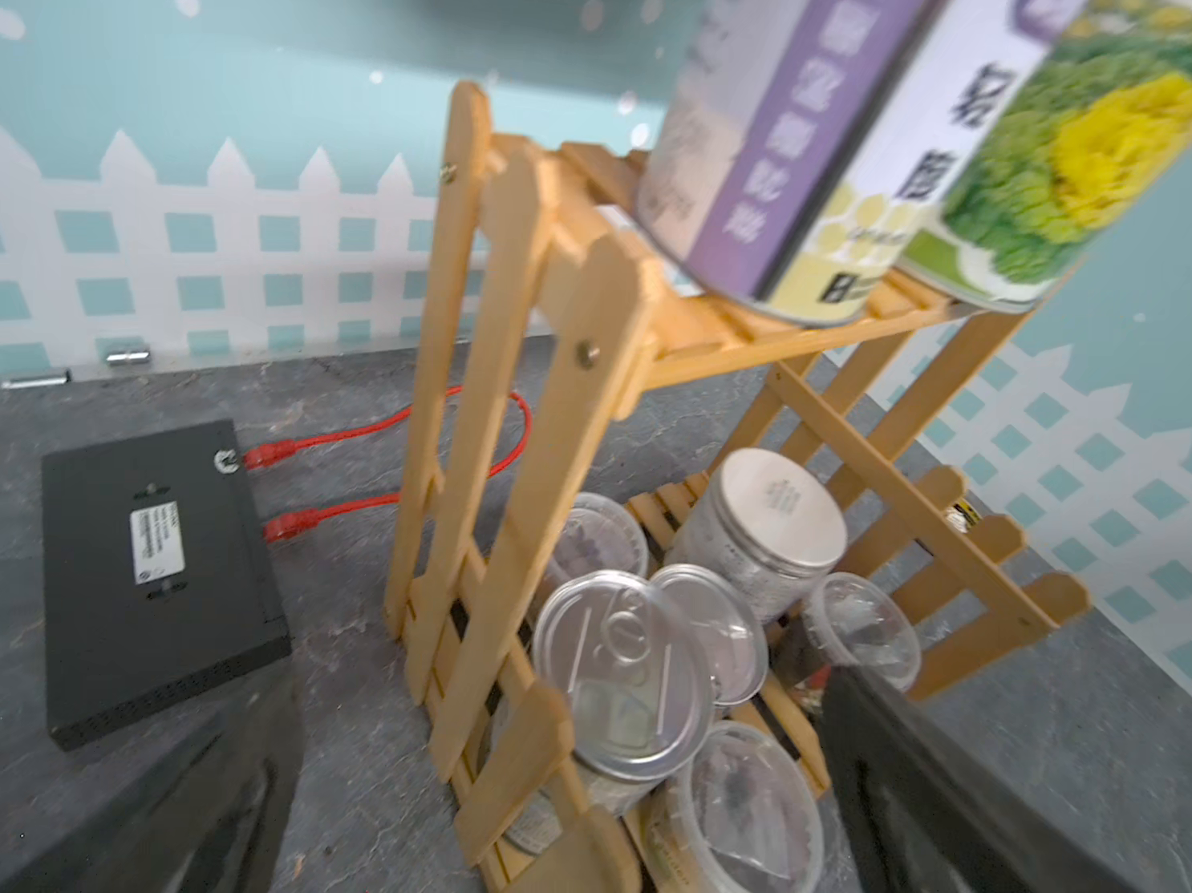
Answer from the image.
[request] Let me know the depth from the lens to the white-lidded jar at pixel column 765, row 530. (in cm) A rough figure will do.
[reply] approximately 31cm
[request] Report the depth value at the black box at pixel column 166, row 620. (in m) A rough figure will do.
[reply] approximately 0.28m
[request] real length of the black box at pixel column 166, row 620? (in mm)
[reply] approximately 158mm
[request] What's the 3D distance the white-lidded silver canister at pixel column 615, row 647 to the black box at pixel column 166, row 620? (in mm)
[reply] approximately 234mm
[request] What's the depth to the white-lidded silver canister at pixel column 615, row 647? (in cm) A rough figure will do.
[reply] approximately 22cm
